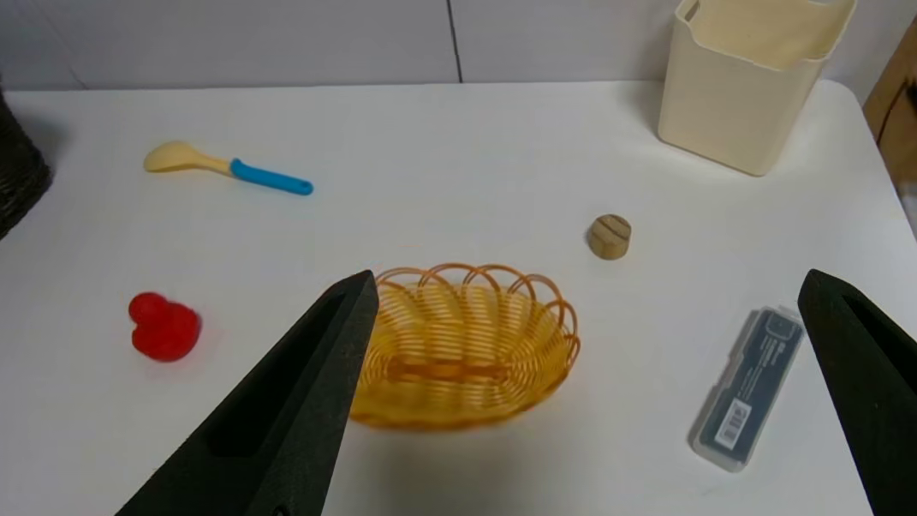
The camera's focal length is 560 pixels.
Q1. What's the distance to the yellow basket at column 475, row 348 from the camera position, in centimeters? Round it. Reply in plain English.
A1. The camera sees the yellow basket at column 475, row 348 at a depth of 40 centimeters.

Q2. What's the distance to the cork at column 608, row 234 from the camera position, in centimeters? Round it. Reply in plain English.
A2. The camera sees the cork at column 608, row 234 at a depth of 44 centimeters.

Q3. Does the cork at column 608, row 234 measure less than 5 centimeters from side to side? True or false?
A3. True.

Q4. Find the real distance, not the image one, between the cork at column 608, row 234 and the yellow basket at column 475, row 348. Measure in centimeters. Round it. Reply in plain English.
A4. The segment joining the cork at column 608, row 234 and the yellow basket at column 475, row 348 has a length of 14 centimeters.

